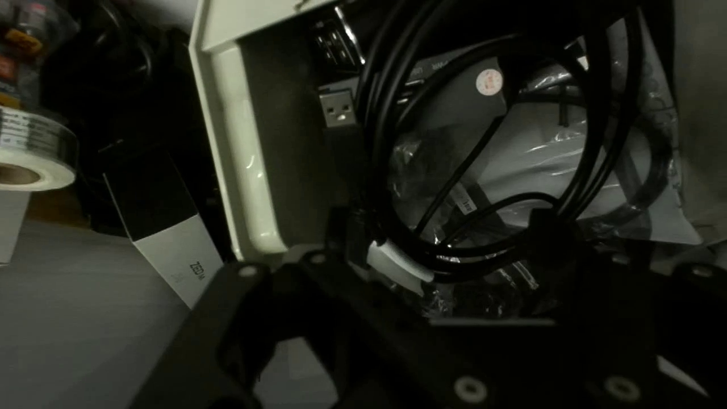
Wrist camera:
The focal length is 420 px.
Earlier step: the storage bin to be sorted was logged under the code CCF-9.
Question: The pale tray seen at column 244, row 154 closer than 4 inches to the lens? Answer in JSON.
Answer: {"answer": false}

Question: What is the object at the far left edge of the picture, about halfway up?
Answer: A roll of white tape or labels.

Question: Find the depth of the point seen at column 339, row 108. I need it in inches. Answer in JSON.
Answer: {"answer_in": 6.9}

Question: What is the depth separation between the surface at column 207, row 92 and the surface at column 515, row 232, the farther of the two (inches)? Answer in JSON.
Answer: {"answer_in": 4.6}

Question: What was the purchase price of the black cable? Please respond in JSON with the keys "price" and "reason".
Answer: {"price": null, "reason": "The price cannot be determined from the photo."}

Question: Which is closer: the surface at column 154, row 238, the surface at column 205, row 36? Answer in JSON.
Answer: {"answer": "surface at column 205, row 36"}

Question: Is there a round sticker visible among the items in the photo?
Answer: Yes, there is.

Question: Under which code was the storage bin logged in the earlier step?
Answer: CCF-9.

